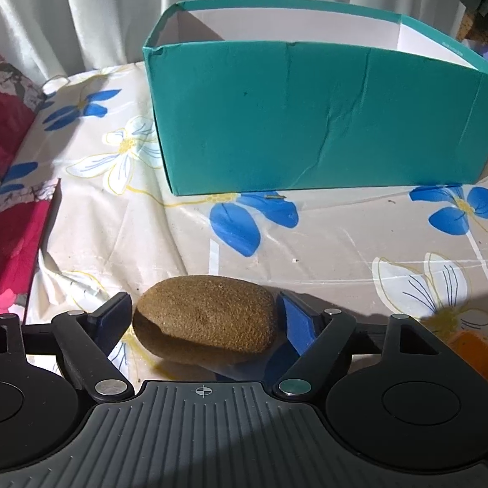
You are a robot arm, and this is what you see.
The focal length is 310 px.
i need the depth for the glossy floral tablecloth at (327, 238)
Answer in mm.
Roughly 190 mm from the viewpoint.

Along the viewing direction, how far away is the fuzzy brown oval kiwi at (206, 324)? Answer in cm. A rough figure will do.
It's 12 cm away.

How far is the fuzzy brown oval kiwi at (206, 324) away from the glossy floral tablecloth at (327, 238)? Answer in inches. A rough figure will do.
My estimate is 4 in.

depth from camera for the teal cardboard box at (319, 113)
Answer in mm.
Maybe 172 mm.

